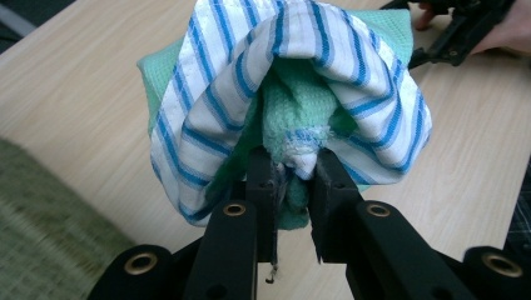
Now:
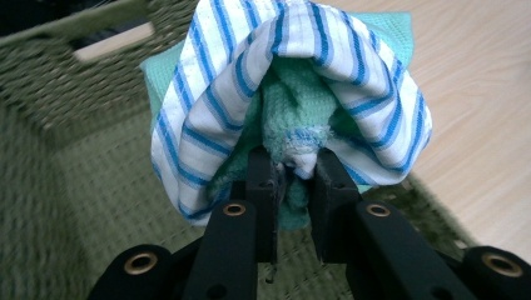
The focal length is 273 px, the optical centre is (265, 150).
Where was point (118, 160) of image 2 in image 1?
out of view
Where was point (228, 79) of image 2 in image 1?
moved
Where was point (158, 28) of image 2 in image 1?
out of view
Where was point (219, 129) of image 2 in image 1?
moved
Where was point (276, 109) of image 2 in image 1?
moved
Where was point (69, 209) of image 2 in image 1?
out of view
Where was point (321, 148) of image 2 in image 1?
moved
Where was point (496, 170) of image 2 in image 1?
hidden
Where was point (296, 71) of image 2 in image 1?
moved
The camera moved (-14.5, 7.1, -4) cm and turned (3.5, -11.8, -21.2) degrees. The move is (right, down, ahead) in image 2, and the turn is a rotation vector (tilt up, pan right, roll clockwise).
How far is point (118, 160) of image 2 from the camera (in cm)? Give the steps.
Match in image 1: out of view, so can't triangulate
Estimated depth ≈ 30.6 cm
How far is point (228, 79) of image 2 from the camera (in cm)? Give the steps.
Match in image 1: it moved, so can't triangulate
Estimated depth ≈ 8.0 cm
